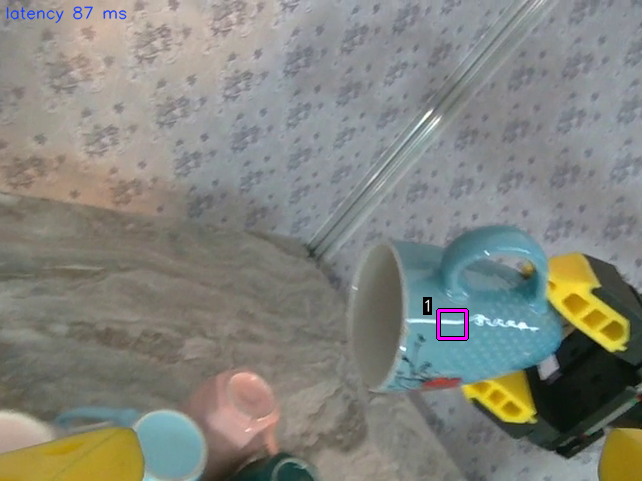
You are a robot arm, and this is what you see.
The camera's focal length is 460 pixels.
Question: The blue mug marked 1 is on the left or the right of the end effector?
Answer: Right

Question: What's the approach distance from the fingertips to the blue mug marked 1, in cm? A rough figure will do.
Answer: 12 cm

